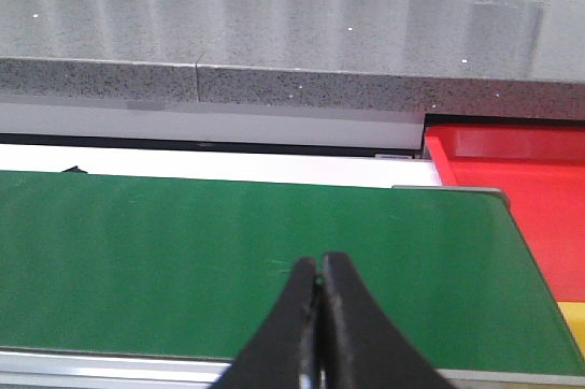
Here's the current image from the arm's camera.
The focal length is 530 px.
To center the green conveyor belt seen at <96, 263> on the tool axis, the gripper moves 12 cm to the left and 8 cm down.
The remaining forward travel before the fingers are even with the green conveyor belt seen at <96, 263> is 15 cm.
